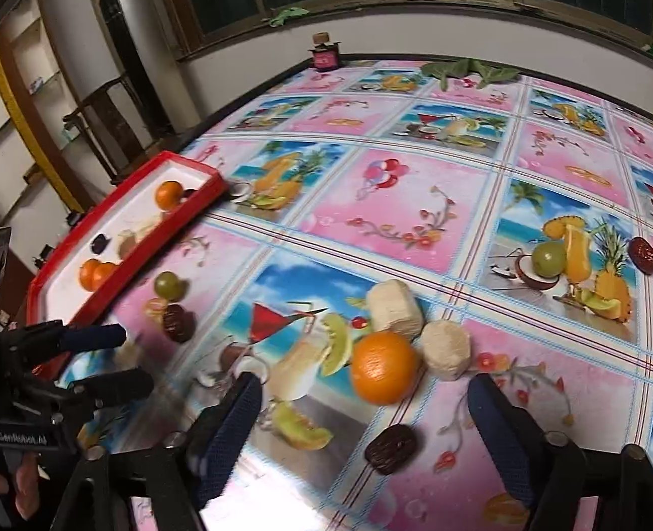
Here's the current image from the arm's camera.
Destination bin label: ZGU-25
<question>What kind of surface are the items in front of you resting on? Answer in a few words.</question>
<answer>A table with a patterned tablecloth</answer>
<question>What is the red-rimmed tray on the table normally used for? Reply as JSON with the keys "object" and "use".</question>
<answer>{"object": "red-rimmed tray", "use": "holding or carrying items such as food"}</answer>
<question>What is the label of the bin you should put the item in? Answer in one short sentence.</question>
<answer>The bin label is ZGU-25.</answer>
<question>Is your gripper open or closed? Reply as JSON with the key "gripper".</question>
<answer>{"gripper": "open"}</answer>
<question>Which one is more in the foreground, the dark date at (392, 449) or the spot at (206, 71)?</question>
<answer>the dark date at (392, 449)</answer>
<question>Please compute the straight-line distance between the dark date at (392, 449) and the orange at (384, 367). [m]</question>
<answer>0.040 m</answer>
